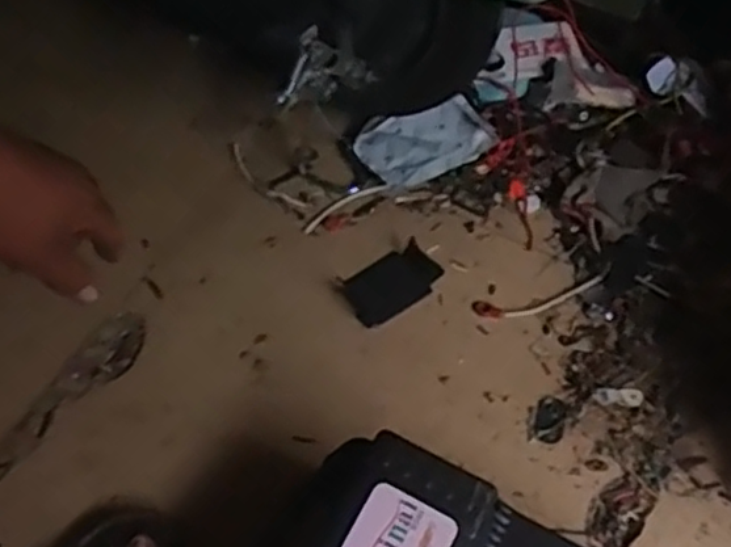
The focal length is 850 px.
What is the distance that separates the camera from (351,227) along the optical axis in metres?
1.022

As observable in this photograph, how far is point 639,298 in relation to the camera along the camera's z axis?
0.957 m

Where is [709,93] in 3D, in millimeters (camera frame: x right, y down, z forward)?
(436, -227, 1071)

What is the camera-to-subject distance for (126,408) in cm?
89.0

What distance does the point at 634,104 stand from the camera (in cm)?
105.8

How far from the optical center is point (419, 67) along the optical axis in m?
0.948

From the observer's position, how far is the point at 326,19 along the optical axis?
34.74 inches

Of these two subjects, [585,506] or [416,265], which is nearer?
[585,506]

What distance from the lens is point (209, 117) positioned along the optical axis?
42.95 inches

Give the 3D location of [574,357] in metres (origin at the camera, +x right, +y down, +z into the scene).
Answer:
(0.229, 0.092, 0.916)

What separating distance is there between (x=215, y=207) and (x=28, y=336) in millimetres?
253

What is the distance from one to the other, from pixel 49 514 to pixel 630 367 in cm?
61.4

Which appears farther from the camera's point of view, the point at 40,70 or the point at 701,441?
the point at 40,70

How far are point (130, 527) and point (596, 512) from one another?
448mm

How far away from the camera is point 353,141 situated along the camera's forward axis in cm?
106.7

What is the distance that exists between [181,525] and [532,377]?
38.9 cm

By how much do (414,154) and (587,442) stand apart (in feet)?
1.364

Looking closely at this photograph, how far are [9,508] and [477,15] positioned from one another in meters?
0.672

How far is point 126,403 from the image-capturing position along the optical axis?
2.927 ft

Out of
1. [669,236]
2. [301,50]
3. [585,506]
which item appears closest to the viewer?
[585,506]

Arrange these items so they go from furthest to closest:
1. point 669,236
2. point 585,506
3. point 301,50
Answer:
point 669,236 → point 301,50 → point 585,506

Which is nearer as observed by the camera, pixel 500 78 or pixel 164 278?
pixel 164 278

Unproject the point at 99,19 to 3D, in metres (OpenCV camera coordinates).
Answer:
(-0.326, -0.312, 1.094)
